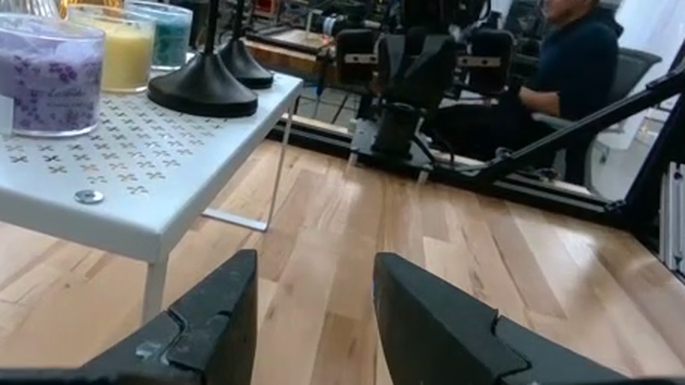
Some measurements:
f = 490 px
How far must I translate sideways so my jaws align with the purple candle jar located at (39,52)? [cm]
11.4 centimeters to the left
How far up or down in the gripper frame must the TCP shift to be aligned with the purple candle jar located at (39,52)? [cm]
4.3 centimeters up
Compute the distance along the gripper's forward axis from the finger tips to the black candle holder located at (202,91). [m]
approximately 0.202 meters
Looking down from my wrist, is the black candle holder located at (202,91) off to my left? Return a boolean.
true
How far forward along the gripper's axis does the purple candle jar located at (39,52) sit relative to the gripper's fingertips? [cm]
approximately 11.8 centimeters
